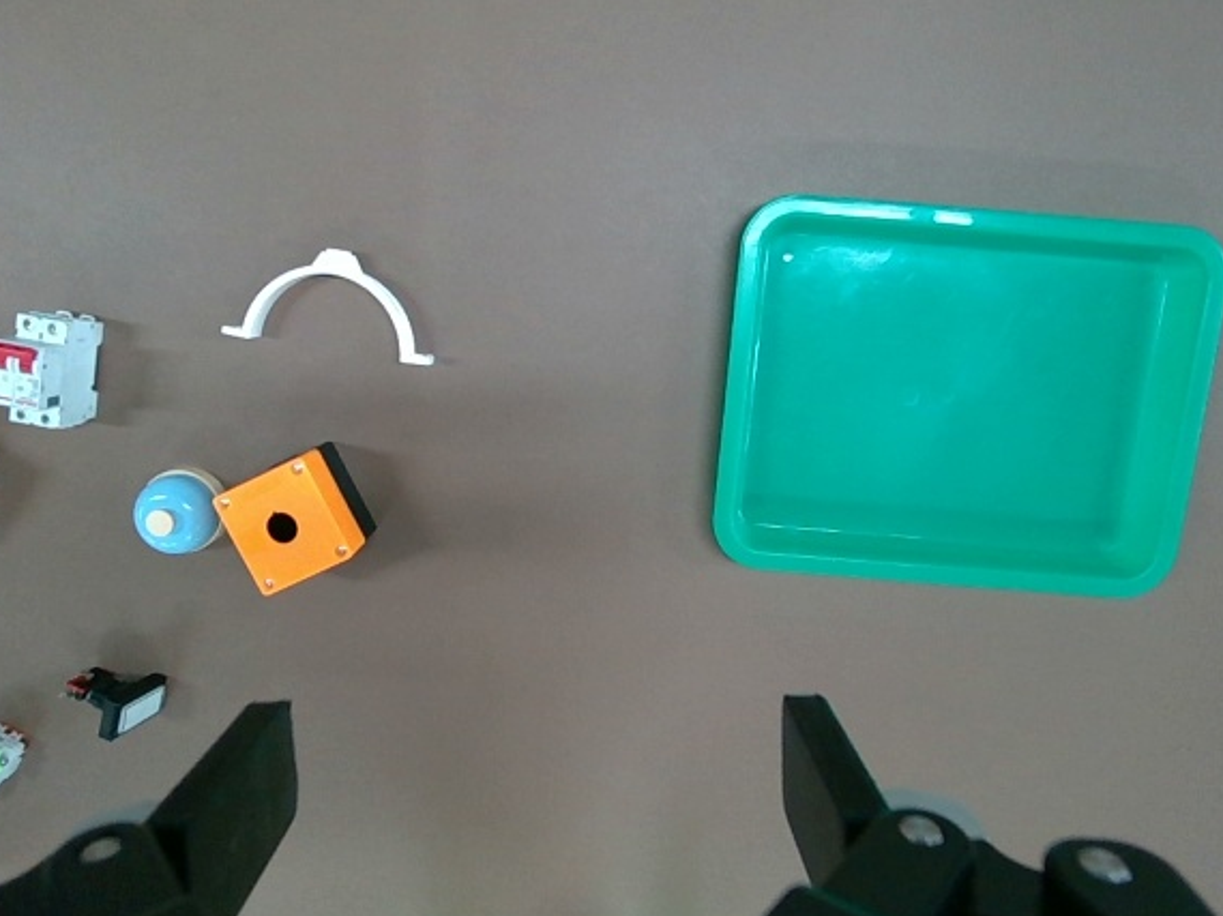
[request] If the green tray located at (966, 387) were tagged 'large' and the circuit breaker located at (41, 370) tagged 'small', would the tags be wrong?
[reply] no
[request] Gust hitting the circuit breaker on its centre-facing side: would it move left or right in the photo?
[reply] left
[request] Which would take more wrapping paper to cover completely, the green tray located at (966, 387) or the circuit breaker?
[reply] the green tray
